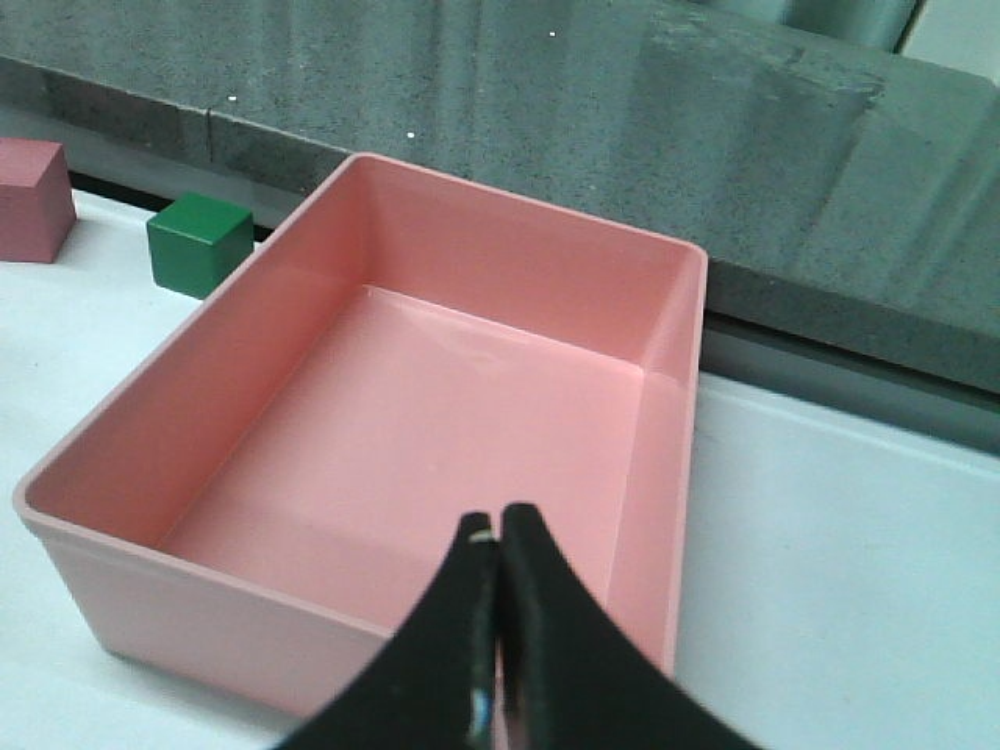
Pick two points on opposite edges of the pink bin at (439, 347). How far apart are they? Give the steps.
Actual size ≈ 24.8 cm
Edges: (92, 414), (688, 463)
Apparent size = √((688 − 92)² + (463 − 414)²) = 598 px
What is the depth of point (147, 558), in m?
0.264
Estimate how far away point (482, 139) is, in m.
0.578
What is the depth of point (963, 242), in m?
0.586
